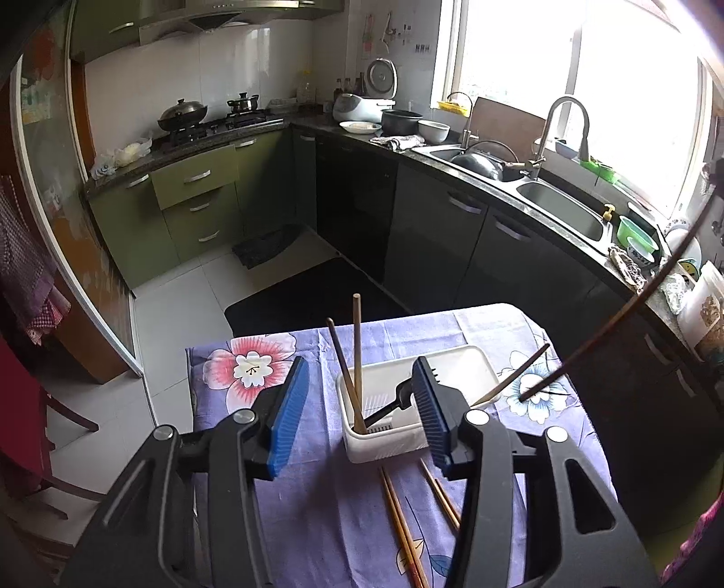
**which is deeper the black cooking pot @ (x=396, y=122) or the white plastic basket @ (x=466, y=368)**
black cooking pot

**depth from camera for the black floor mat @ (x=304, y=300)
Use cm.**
147.2

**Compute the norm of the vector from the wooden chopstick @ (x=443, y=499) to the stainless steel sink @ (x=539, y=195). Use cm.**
115.1

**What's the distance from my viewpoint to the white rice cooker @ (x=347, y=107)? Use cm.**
121.3

